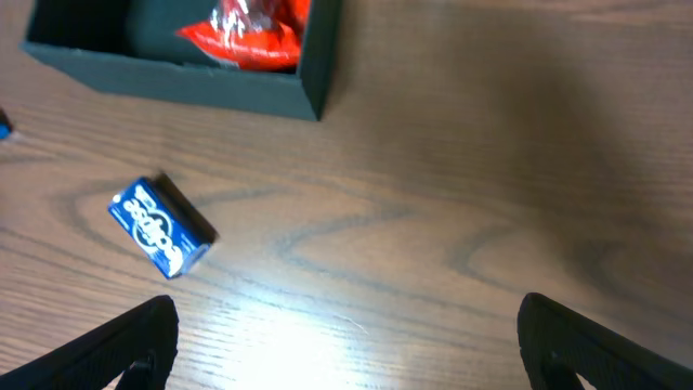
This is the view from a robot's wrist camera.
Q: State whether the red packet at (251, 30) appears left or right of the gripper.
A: left
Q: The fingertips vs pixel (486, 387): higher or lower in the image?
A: higher
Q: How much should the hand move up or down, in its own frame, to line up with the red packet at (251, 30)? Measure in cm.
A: 7.3 centimetres up
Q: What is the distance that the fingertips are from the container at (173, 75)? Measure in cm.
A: 21.9 centimetres
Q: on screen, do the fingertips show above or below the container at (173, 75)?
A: below
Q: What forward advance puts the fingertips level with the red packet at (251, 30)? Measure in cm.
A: 19.5 centimetres
